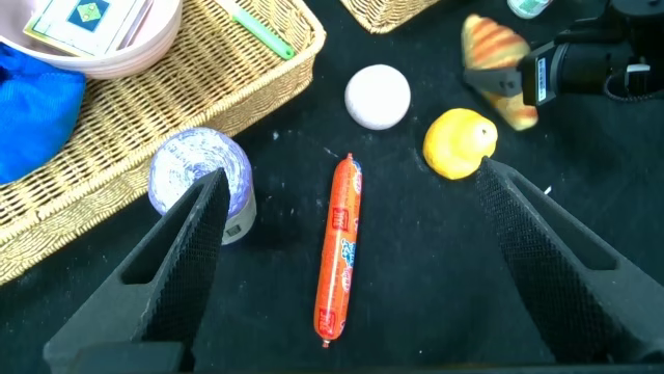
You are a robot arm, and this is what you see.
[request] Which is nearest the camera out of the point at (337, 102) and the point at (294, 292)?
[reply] The point at (294, 292)
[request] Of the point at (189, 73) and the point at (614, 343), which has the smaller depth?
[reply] The point at (614, 343)
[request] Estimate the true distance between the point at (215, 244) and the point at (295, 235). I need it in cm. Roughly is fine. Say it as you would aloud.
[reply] Twenty-one centimetres
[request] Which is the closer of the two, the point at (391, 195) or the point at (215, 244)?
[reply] The point at (215, 244)
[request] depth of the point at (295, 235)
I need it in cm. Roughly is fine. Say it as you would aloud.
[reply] Thirty-two centimetres
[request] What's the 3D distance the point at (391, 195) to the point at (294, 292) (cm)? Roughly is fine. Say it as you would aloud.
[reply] Fourteen centimetres
